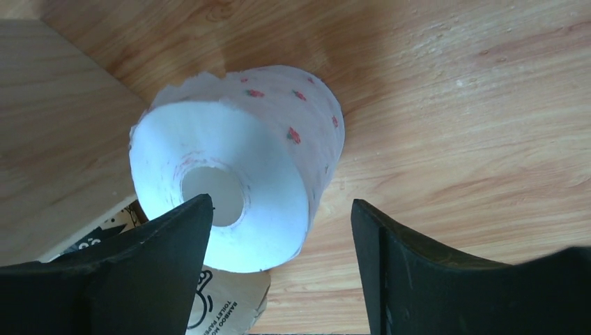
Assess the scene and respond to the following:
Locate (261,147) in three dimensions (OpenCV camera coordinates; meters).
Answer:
(-0.014, -0.008, 0.138)

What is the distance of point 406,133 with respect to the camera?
0.756ft

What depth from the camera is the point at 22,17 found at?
0.294m

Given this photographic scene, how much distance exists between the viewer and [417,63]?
0.680 feet

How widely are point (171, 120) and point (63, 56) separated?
21.1 centimetres

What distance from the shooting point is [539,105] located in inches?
7.72

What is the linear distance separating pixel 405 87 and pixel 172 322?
0.202 meters

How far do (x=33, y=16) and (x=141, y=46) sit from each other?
0.125 metres

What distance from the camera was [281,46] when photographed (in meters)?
0.231

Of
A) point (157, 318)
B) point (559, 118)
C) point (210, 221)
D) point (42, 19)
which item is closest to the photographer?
point (157, 318)

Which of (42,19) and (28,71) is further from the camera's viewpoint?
(42,19)

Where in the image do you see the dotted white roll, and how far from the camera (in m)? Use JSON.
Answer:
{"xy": [265, 139], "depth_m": 0.136}

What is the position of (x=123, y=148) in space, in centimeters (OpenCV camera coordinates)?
(-13.6, -1.4, 24.0)

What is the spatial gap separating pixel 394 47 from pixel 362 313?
27.2 cm

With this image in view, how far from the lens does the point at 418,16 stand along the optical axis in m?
0.196

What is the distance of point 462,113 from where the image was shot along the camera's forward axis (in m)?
0.212

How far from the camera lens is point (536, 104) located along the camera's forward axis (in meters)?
0.196

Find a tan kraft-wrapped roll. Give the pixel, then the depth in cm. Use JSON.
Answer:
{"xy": [226, 307], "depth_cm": 27.1}

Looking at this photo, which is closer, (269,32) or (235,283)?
(269,32)
